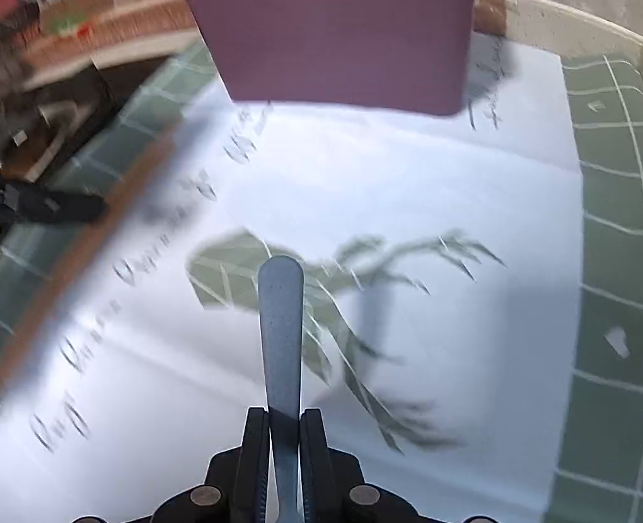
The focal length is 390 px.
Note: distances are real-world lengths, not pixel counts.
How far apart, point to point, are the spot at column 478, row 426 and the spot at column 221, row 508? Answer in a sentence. The real-world distance between the spot at column 478, row 426 and the spot at column 221, row 508 is approximately 11.2 centimetres.
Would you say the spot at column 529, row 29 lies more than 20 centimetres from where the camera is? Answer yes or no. Yes.
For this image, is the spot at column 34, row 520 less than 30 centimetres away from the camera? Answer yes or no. Yes.
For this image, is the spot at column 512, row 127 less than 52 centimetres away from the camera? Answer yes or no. Yes.
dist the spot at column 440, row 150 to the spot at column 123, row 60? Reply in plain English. Straight-line distance, the spot at column 440, row 150 to the spot at column 123, row 60: 41.7 centimetres.
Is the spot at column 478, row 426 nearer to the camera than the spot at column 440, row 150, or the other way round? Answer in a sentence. Checking the spot at column 440, row 150 against the spot at column 478, row 426, the one with less depth is the spot at column 478, row 426.
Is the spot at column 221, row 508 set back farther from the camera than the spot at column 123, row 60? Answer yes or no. No.
